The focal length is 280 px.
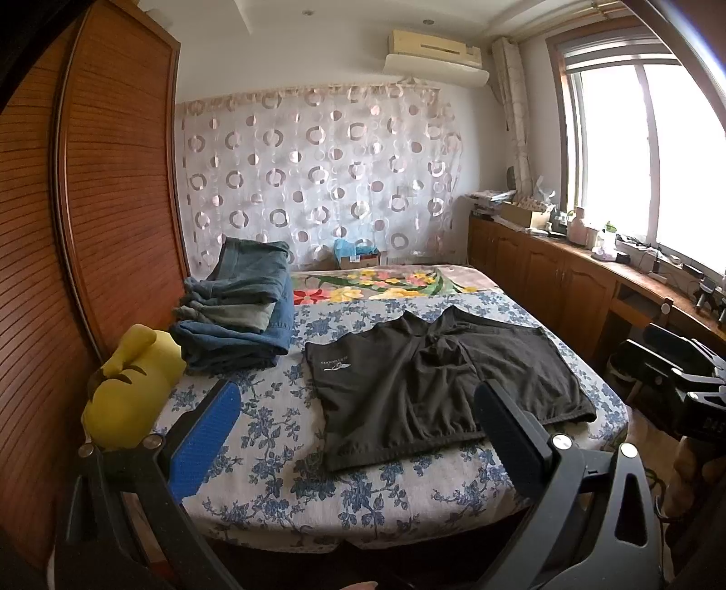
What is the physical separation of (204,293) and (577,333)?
5.432 feet

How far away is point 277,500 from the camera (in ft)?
0.673

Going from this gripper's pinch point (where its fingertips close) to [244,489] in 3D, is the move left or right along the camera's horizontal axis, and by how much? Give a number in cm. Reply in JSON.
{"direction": "left", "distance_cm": 10.6}

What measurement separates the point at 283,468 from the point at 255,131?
210.5cm

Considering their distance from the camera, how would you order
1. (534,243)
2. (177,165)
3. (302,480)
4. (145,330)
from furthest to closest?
1. (177,165)
2. (534,243)
3. (145,330)
4. (302,480)

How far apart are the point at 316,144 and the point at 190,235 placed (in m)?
1.193

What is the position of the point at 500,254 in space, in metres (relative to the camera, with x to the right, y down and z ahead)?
(1.044, -0.374, 1.818)

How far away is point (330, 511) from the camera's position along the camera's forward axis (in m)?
0.198

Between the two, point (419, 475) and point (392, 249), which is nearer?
point (419, 475)

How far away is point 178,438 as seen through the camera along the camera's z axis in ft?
0.215

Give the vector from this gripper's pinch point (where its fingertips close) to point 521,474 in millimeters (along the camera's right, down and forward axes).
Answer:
(50, 16, -67)

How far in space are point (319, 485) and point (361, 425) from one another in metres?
0.080

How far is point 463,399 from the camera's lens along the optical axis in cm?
30.7

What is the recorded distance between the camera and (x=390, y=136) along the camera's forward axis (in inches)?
70.80

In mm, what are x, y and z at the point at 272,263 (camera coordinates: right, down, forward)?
(-142, -74, 462)

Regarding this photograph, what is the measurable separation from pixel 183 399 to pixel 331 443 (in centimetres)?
22.0

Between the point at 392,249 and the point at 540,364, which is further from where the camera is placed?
the point at 392,249

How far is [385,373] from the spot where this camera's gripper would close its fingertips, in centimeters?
24.1

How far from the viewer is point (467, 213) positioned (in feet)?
6.932

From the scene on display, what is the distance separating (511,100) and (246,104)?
199.7 cm

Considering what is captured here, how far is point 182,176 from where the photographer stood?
1.701 m

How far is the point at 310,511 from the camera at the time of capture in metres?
0.197

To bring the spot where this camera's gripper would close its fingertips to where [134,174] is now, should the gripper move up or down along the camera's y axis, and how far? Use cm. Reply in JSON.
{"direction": "up", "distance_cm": 48.6}

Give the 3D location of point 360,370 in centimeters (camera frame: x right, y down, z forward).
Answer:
(0.6, 8.8, 38.1)

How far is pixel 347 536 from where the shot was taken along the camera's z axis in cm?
18.2

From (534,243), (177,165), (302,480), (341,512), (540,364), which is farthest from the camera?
(177,165)

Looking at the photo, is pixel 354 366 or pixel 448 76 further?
pixel 448 76
